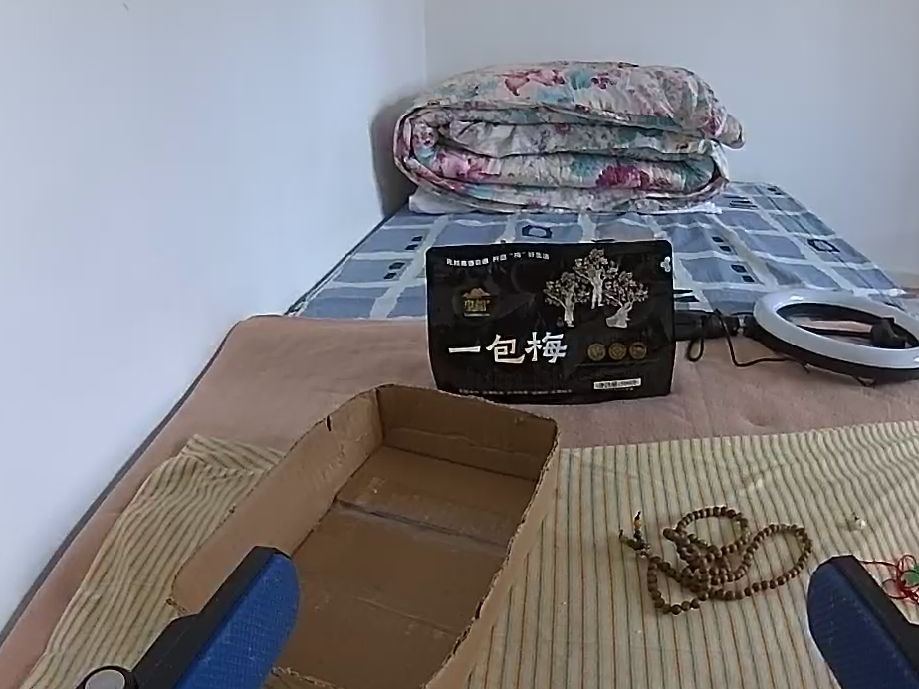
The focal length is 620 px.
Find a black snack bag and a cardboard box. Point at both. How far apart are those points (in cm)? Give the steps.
Black snack bag: at (548, 322), depth ≈ 58.4 cm
Cardboard box: at (404, 506), depth ≈ 44.9 cm
Offset in the image plane ≈ 18.5 cm
Depth offset = 58.4 − 44.9 = 13.5 cm
Total distance = √(offset in the image plane² + depth offset²) = √(18.5² + 13.5²) = 22.9 cm
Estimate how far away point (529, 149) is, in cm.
124.6
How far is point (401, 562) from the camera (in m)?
0.403
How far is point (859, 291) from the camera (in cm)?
92.9
